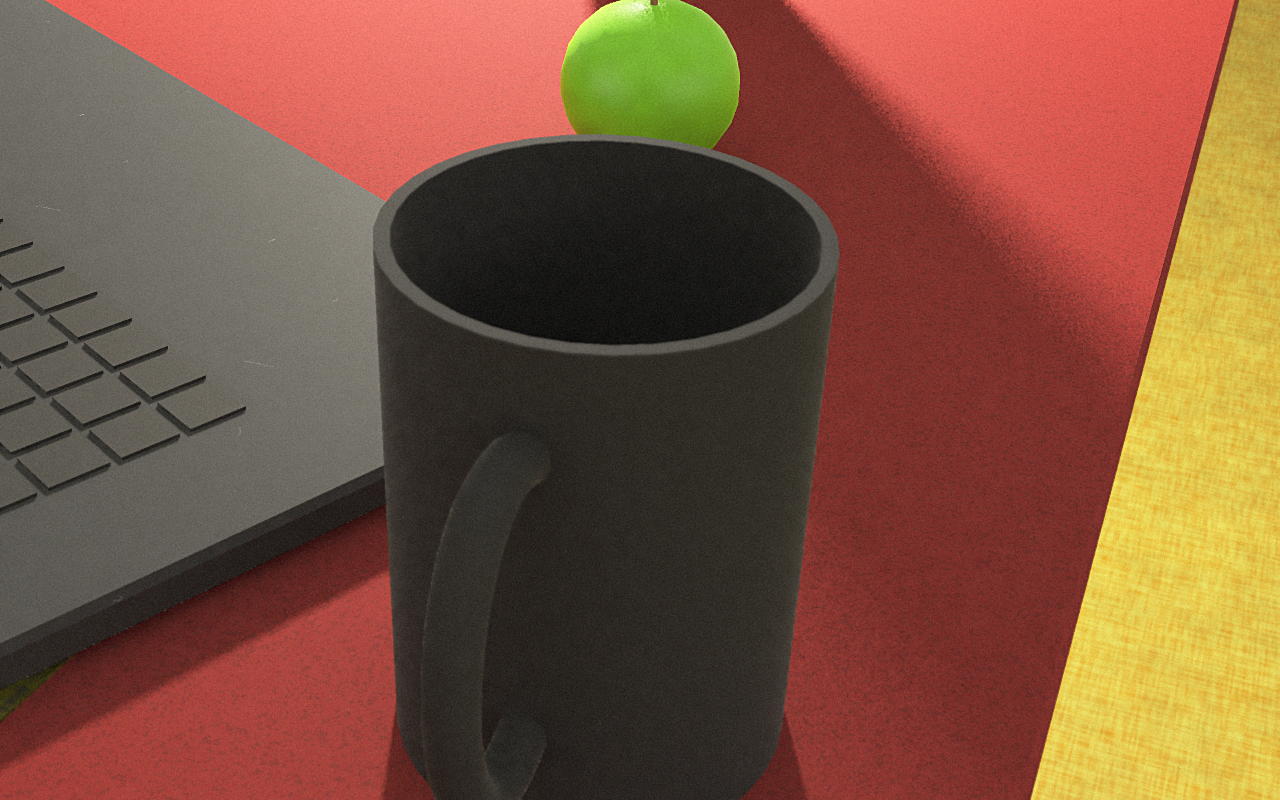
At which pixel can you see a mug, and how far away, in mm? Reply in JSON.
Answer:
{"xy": [606, 458], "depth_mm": 279}

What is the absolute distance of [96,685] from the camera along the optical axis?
1.189 ft

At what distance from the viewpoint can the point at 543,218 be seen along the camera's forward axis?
1.121 ft

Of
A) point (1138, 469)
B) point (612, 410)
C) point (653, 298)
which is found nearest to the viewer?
point (612, 410)

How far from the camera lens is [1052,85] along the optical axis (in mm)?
665

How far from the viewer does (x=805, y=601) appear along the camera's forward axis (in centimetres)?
39.6

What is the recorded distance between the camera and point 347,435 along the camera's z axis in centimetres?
42.2

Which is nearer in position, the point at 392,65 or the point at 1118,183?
the point at 1118,183

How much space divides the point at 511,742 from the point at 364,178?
30.3 cm

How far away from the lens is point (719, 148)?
603 mm

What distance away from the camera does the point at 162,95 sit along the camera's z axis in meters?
0.59

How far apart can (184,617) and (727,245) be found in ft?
0.50

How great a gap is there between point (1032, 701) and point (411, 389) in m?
0.16

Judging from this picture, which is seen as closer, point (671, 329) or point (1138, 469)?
point (671, 329)

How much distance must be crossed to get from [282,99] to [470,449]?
37.2cm

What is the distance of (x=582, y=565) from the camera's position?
291mm

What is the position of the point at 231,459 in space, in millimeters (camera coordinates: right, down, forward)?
(-100, 15, 411)

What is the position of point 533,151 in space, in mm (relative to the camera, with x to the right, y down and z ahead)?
(-21, -49, 333)
